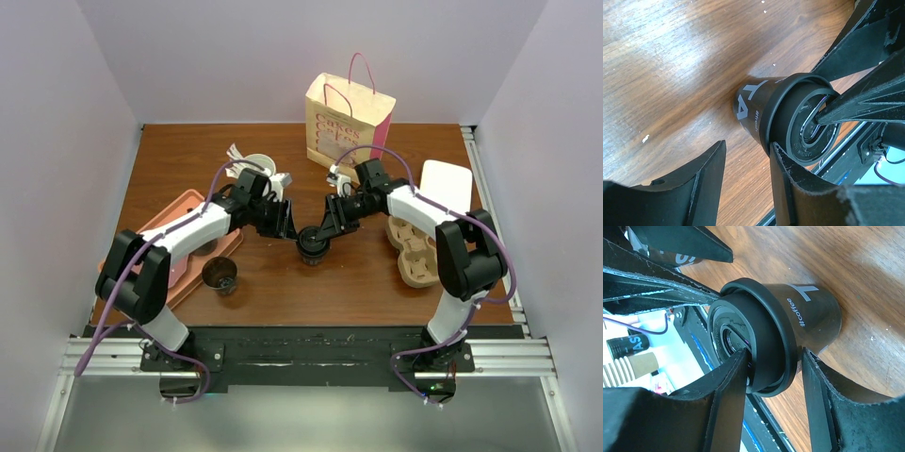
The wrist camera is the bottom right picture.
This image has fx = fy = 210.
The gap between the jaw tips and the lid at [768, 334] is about 0.03 metres.
